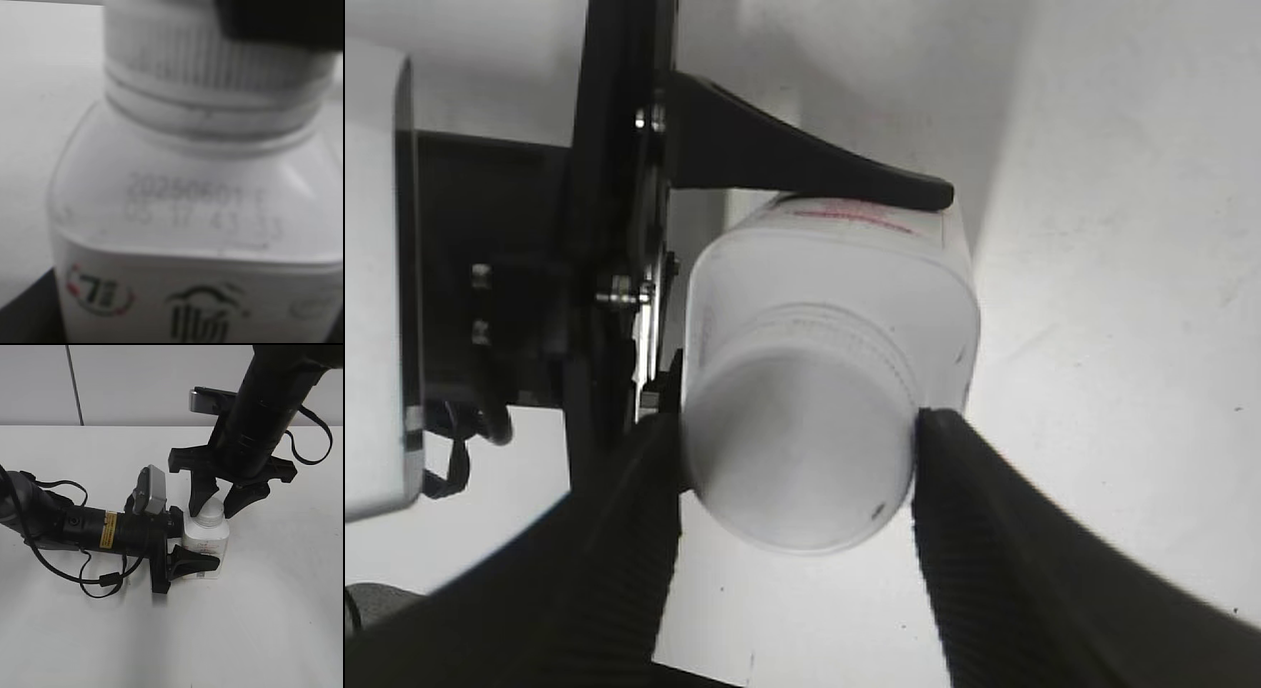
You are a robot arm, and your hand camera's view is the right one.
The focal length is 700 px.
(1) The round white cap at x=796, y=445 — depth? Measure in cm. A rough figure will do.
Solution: 12
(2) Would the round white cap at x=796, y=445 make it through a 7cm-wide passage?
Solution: yes
